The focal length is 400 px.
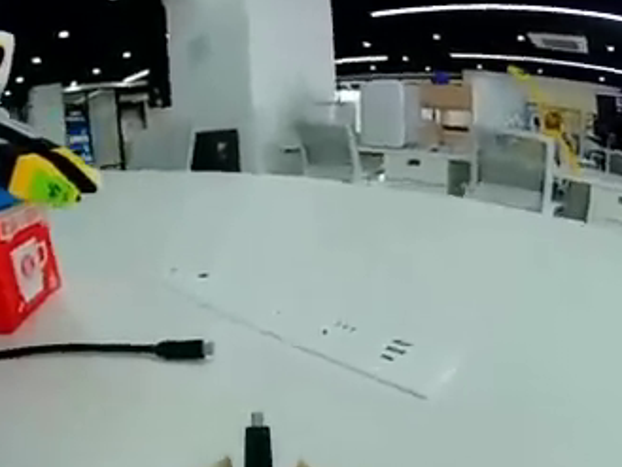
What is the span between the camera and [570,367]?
0.706 feet

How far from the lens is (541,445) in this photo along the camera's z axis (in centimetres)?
15.5

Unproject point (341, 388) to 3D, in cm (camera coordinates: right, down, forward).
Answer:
(1.8, 8.4, 20.7)

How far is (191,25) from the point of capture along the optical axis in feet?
9.614

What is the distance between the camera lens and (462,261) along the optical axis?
1.341ft

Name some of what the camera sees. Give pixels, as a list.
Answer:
- data cable (254, 454)

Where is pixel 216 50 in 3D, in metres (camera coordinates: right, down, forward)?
(-0.682, -1.444, 2.816)

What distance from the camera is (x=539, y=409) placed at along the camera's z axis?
18.1cm

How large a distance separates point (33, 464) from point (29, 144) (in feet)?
0.714

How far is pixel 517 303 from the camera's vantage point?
1.011 ft

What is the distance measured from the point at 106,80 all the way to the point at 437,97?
15.501 ft

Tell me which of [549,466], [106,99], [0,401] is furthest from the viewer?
[106,99]

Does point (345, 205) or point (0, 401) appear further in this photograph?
point (345, 205)

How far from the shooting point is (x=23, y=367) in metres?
0.204

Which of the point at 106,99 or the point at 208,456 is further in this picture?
the point at 106,99

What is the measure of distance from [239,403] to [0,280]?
212mm

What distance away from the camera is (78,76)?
16.243 feet

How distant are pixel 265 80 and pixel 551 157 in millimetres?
1960
